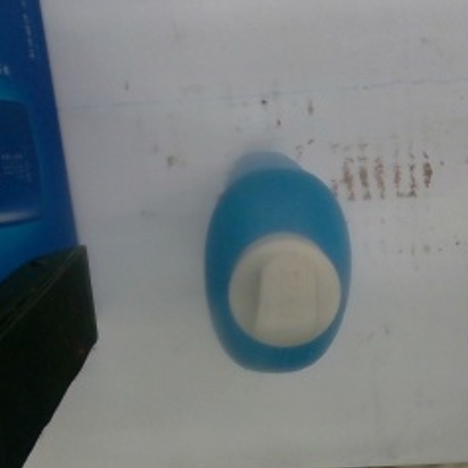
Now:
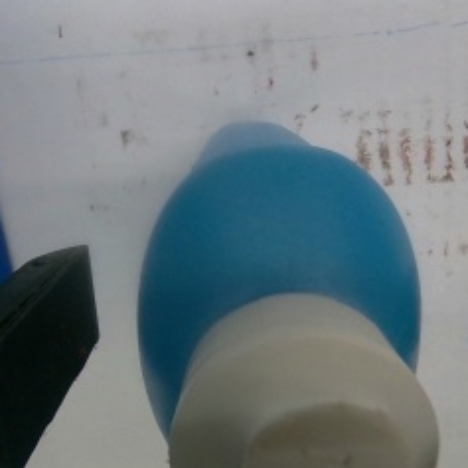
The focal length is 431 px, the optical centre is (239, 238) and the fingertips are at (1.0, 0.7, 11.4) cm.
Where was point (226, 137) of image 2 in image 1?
[245, 162]
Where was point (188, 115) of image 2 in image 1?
[217, 146]
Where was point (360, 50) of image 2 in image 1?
[344, 99]
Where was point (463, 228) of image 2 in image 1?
[425, 232]
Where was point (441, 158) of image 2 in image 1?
[406, 179]
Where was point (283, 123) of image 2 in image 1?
[287, 152]
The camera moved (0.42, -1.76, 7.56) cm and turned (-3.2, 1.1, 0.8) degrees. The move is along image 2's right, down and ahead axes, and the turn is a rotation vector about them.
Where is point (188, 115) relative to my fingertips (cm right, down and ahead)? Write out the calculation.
Same point in image 1: (217, 146)
Lens distortion: small
Corrected for the turn = (217, 146) rotated by (3.2, -1.1, -0.8) degrees = (207, 121)
Parallax in x = 207 − 188 = 19 px
Pixels from centre = 207 − 239 = -32 px
Depth = (focal length × move right − pixels from centre × move ahead) / parallax = (431 × 0.42 − (-32) × 7.56) / 19 = (181.02 − (-241.92)) / 19 = 422.94 / 19 = 22.3 cm
Right of the camera = (x − centre x) × depth / focal length = (188 − 239) × 22.3 / 431 = -2.6 cm
Down from the camera = (y − centre y) × depth / focal length = (115 − 238) × 22.3 / 431 = -6.4 cm
From the fingertips = (right, down, depth) − fingertips = (-2.6, -6.4, 22.3) − (1.0, 0.7, 11.4) = (-3.6, -7.1, 10.9) cm
If I closed now, would that point be between the fingertips? no
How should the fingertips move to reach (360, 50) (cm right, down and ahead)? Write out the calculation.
Same point in image 1: (344, 99)
Lens distortion: small
Corrected for the turn = (344, 99) rotated by (3.2, -1.1, -0.8) degrees = (335, 71)
Parallax in x = 335 − 360 = -25 px
Pixels from centre = 335 − 239 = 96 px
Depth = (focal length × move right − pixels from centre × move ahead) / parallax = (431 × 0.42 − 96 × 7.56) / (-25) = (181.02 − 725.76) / (-25) = -544.74 / (-25) = 21.8 cm
Right of the camera = (x − centre x) × depth / focal length = (360 − 239) × 21.8 / 431 = 6.1 cm
Down from the camera = (y − centre y) × depth / focal length = (50 − 238) × 21.8 / 431 = -9.5 cm
From the fingertips = (right, down, depth) − fingertips = (6.1, -9.5, 21.8) − (1.0, 0.7, 11.4) = (5.1, -10.2, 10.4) cm
If I closed now, would that point be between the fingertips? no
